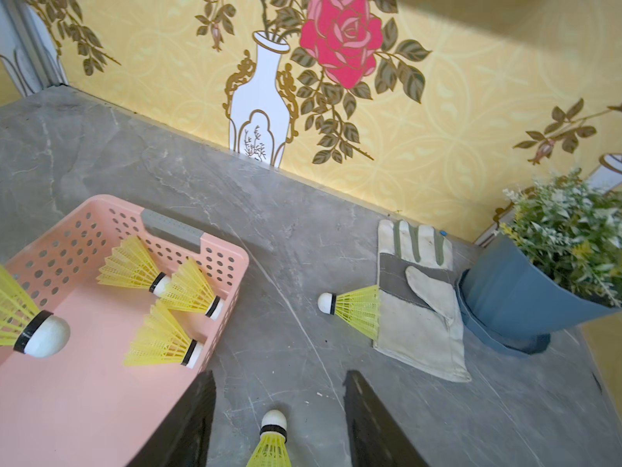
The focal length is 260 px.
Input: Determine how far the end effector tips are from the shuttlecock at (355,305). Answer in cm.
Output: 27.0
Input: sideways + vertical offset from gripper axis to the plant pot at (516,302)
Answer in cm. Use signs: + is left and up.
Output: (-30.8, -13.4)
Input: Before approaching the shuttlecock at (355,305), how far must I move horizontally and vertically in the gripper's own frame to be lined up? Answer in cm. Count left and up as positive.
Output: (-10.3, -14.0)
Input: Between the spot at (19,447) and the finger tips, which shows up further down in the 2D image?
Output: the spot at (19,447)
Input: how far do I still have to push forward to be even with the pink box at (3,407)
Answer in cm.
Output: 9.3
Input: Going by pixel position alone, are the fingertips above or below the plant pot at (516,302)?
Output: below
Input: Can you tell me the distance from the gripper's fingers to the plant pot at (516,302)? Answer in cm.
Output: 39.4
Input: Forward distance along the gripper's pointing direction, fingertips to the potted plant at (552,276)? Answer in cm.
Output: 21.1
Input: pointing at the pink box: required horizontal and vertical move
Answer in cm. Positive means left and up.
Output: (26.5, -16.4)
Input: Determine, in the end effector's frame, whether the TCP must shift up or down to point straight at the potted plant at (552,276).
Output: down
